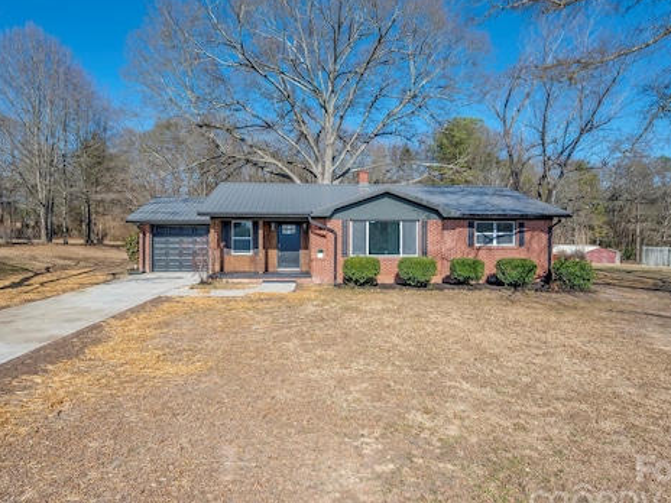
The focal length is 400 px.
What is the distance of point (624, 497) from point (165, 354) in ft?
17.8

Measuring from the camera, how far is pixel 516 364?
580 cm

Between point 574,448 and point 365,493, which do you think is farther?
point 574,448

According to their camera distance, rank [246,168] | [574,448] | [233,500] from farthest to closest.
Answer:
1. [246,168]
2. [574,448]
3. [233,500]

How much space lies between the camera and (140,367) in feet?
17.4

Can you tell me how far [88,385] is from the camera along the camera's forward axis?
4.69 meters

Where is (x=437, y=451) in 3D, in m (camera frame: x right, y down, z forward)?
(0.85, 1.67, 3.47)

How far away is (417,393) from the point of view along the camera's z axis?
185 inches

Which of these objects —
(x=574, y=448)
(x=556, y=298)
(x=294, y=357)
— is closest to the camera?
(x=574, y=448)

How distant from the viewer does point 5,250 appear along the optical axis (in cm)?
2213

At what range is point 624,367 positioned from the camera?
5745 mm

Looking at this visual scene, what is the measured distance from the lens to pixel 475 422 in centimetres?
401

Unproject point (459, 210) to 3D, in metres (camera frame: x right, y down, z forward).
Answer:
(4.27, -1.47, 13.93)

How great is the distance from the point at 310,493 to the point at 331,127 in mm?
23714

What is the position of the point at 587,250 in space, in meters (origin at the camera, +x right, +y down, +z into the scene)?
(19.26, -0.14, 31.21)

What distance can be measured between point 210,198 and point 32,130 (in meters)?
21.6

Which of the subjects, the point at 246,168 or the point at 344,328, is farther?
the point at 246,168

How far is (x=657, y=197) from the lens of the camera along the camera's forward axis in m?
30.7

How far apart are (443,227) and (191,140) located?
18479 mm

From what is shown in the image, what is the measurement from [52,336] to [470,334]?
7332 millimetres

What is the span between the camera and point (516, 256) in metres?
14.2

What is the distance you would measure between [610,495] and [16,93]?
118ft
